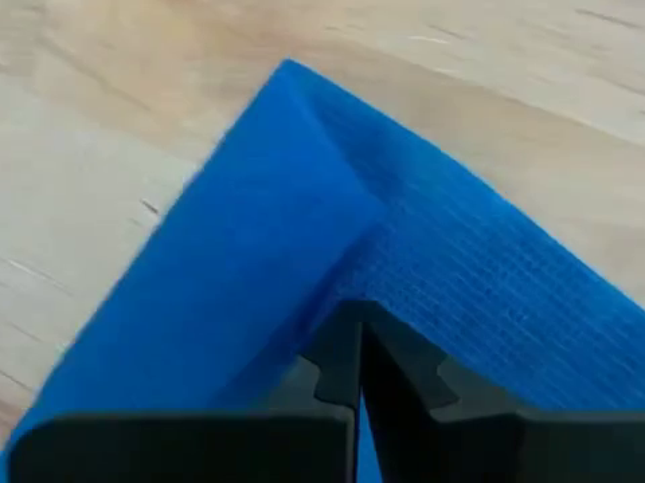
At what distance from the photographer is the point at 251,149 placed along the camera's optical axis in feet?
0.374

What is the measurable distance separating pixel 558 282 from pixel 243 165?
82 mm

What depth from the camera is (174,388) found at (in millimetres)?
127

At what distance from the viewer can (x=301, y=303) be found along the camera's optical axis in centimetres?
11.7

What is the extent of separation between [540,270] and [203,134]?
9.4 cm

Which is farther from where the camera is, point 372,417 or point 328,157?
point 328,157

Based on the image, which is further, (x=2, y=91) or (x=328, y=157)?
(x=2, y=91)

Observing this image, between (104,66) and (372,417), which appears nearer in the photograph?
(372,417)

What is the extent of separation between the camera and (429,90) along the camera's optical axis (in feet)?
0.350

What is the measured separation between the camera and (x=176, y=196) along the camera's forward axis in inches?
4.92

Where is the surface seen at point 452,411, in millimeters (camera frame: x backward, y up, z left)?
(-56, -22, -17)

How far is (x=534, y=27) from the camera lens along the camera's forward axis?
3.95 inches

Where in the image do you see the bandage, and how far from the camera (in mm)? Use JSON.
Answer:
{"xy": [446, 242], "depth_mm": 106}

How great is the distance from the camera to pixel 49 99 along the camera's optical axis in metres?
0.132

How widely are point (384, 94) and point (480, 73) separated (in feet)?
0.075

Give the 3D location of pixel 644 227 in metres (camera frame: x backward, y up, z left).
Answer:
(-0.099, 0.003, -0.073)

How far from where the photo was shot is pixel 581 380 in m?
0.104

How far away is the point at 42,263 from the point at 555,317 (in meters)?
0.150
